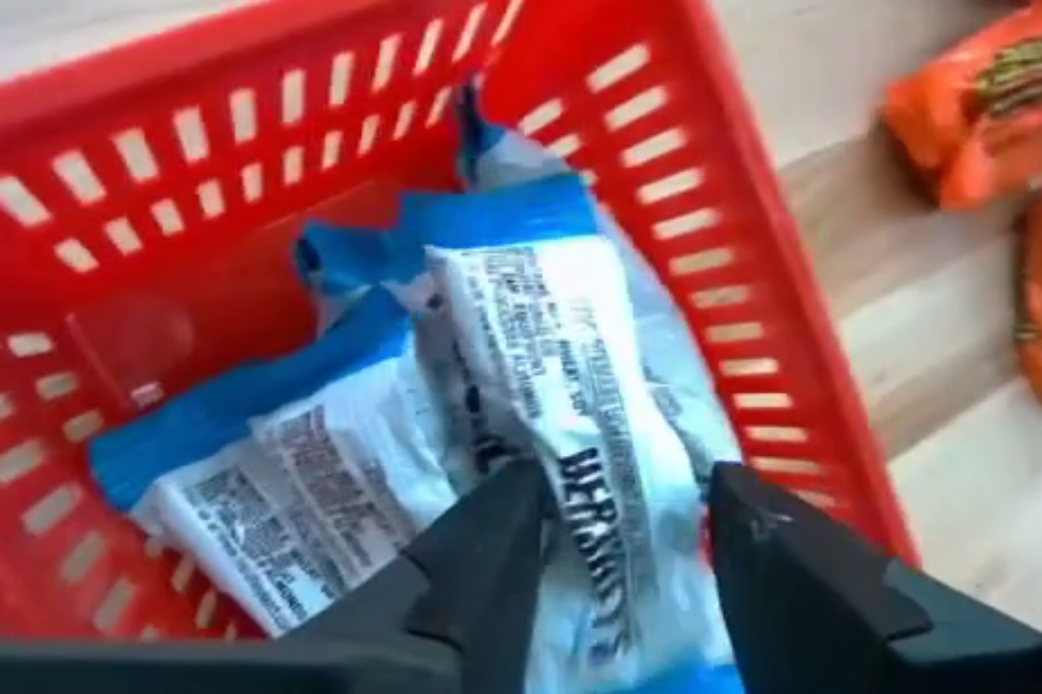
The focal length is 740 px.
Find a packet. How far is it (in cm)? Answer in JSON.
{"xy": [276, 471], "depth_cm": 10.9}
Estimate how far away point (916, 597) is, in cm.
6.6
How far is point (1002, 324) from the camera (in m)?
0.229
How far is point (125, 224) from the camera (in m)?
0.106
